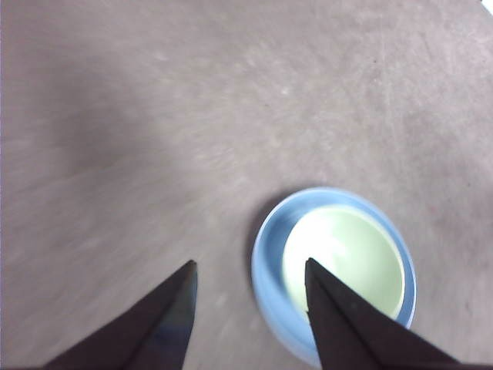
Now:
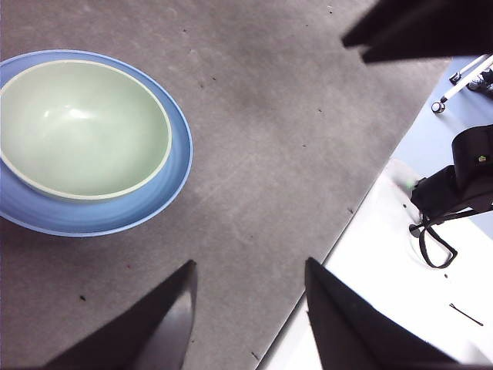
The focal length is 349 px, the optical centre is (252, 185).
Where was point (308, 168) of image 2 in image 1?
out of view
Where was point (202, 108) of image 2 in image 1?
hidden
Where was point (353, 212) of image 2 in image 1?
out of view
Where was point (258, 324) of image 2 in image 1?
out of view
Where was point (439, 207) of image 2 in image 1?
out of view
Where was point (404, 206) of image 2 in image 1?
out of view
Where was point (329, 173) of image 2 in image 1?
out of view
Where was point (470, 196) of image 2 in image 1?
out of view
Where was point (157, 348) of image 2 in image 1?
on the gripper
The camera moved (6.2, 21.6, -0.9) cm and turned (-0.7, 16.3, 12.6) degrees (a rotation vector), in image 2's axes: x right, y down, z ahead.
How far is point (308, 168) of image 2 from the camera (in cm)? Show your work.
In image 1: out of view, so can't triangulate
Depth ~ 46.0 cm
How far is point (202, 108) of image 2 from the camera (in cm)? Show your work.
In image 1: hidden, so can't triangulate
Depth ~ 42.8 cm
